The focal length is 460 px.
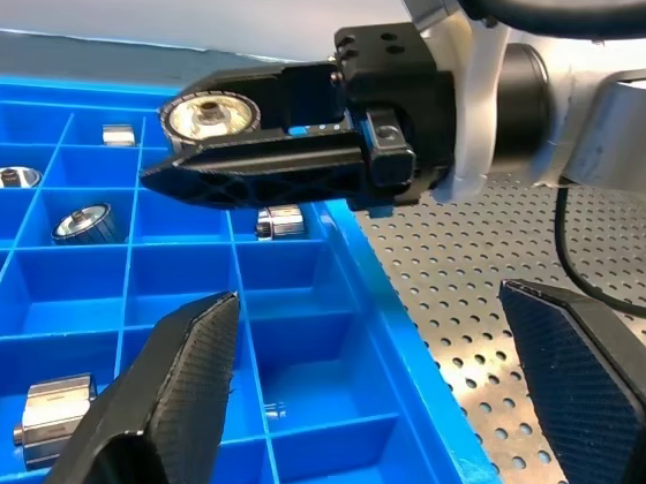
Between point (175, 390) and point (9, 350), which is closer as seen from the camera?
point (175, 390)

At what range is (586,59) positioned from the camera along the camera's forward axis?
0.483 ft

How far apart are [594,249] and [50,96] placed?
44.1 centimetres

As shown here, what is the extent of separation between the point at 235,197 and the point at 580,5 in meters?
0.111

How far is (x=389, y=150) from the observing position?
140 mm

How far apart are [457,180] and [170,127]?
10.5 centimetres

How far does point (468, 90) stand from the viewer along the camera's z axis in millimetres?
142

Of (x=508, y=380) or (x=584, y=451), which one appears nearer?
(x=584, y=451)

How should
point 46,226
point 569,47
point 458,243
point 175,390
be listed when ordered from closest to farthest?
point 175,390 < point 569,47 < point 46,226 < point 458,243

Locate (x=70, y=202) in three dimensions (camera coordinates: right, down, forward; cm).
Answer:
(-13.6, -2.1, 24.4)

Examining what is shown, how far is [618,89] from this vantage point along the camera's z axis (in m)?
0.142

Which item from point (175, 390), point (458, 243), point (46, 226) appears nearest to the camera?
point (175, 390)

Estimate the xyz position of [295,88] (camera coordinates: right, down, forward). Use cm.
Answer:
(-1.1, -6.5, 19.0)

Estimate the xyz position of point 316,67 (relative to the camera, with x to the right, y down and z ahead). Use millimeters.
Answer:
(-3, -72, 186)

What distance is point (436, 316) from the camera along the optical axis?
282 mm

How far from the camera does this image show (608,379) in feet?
0.220

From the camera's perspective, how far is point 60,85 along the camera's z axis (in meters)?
0.297

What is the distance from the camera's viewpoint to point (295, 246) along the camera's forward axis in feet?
0.812

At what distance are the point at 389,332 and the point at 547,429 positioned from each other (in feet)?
0.344

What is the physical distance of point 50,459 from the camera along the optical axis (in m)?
0.159

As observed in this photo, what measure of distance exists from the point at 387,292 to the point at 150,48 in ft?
1.579

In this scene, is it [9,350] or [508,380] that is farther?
[508,380]

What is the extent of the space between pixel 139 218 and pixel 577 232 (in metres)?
0.372
